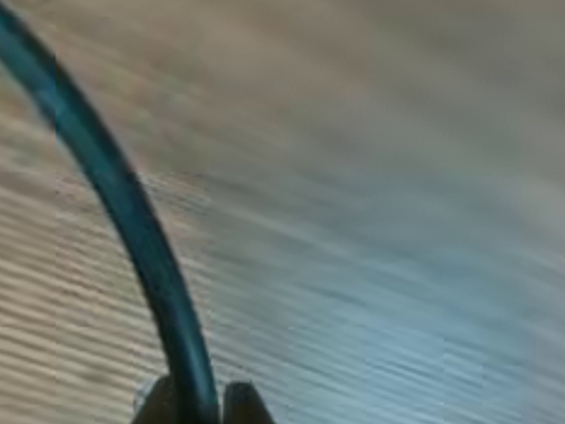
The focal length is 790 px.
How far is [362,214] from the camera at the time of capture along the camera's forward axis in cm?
15.1

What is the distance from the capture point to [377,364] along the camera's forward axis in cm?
15.9

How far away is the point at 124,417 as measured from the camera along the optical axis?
14.0 centimetres

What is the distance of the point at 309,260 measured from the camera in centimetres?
14.8

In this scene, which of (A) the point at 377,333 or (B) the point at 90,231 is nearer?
(B) the point at 90,231

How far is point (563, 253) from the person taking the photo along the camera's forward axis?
172mm

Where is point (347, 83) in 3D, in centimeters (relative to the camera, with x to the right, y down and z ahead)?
(1.2, -2.4, 14.4)

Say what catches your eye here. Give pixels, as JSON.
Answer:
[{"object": "cable", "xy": [1, 15]}]

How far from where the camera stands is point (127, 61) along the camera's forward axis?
0.13 meters

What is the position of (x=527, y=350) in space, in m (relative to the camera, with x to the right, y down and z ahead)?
(0.051, 0.029, 0.173)

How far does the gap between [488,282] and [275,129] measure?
5.7 cm

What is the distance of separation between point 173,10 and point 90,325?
0.06 m

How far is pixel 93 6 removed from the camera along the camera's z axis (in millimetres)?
123

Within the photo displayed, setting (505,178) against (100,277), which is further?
(505,178)

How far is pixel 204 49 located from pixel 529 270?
84 millimetres

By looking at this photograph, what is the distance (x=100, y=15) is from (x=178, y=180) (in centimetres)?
3.1

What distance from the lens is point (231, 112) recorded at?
0.448 feet
